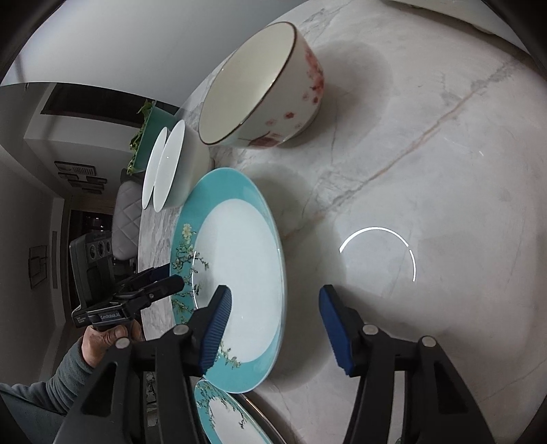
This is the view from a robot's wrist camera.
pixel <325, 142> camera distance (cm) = 14.2
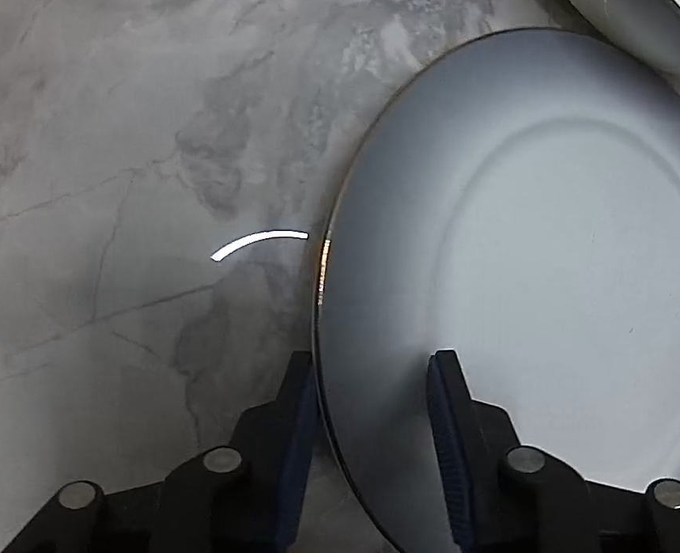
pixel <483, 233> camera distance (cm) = 15.5
